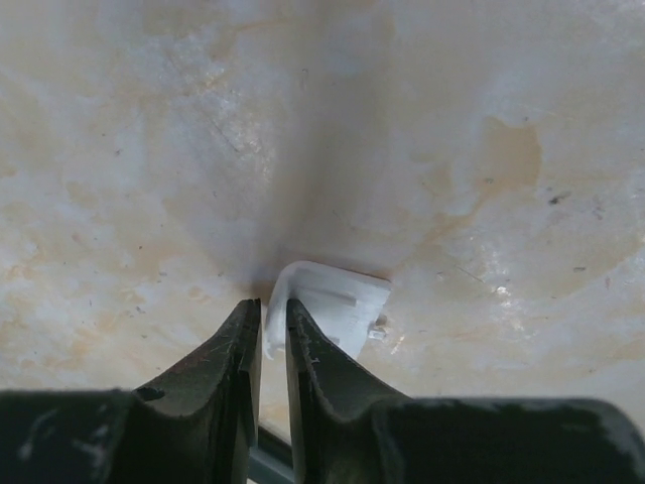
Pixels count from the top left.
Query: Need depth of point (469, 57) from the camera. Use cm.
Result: 8.9cm
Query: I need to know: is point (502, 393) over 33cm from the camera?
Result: no
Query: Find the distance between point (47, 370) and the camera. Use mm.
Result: 218mm
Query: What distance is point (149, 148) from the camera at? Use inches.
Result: 4.5in
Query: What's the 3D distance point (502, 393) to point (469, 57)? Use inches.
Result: 5.1in
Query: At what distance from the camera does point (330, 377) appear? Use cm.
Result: 8.1cm
